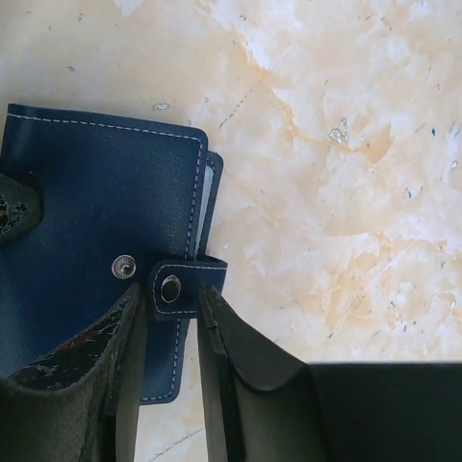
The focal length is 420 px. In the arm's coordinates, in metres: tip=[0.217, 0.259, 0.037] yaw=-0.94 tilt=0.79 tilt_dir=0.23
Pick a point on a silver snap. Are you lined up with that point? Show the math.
Silver snap: pixel (122, 269)
Spot straight below the gripper: (171, 289)
Error right in the picture ≈ -0.016 m
Error up in the picture ≈ 0.008 m
Picture right, in the arm's axes = (cos(yaw), sin(yaw)) = (cos(-0.94), sin(-0.94)) = (0.590, -0.808)
Picture up, in the arm's axes = (-sin(yaw), cos(yaw)) = (0.808, 0.590)
Move = error right * picture right + error up * picture up = -0.016 * (0.590, -0.808) + 0.008 * (0.808, 0.590) = (-0.003, 0.018) m
Goal = tip + move = (0.217, 0.259) + (-0.003, 0.018) = (0.214, 0.277) m
Distance to move = sqrt((-0.003)^2 + 0.018^2) = 0.018 m
Lined up (within 0.02 m)? 0.018 < 0.02, so yes
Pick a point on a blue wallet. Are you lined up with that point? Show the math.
Blue wallet: pixel (122, 172)
Spot straight below the gripper: (171, 289)
Error right in the picture ≈ -0.017 m
Error up in the picture ≈ 0.042 m
Picture right, in the arm's axes = (cos(yaw), sin(yaw)) = (cos(-0.94), sin(-0.94)) = (0.590, -0.808)
Picture up, in the arm's axes = (-sin(yaw), cos(yaw)) = (0.808, 0.590)
Move = error right * picture right + error up * picture up = -0.017 * (0.590, -0.808) + 0.042 * (0.808, 0.590) = (0.024, 0.039) m
Goal = tip + move = (0.217, 0.259) + (0.024, 0.039) = (0.241, 0.298) m
Distance to move = sqrt(0.024^2 + 0.039^2) = 0.046 m
Lined up (within 0.02 m)? 0.046 >= 0.02, so no
